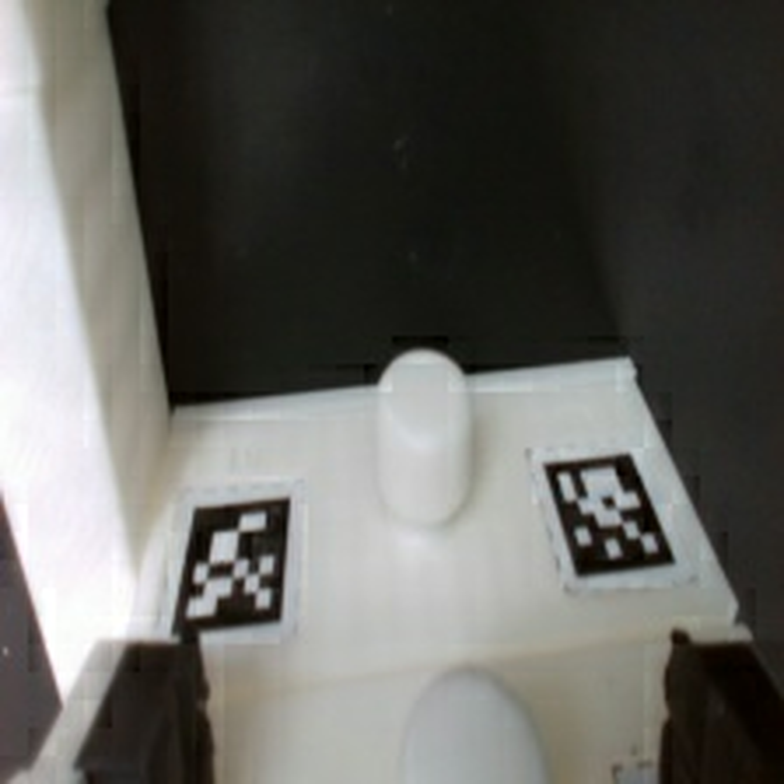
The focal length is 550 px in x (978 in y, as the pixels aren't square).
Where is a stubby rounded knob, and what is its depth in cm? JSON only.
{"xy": [421, 397], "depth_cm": 10.6}
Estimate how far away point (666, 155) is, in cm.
12.5
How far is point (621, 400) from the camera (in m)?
0.13
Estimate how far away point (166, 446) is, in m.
0.13
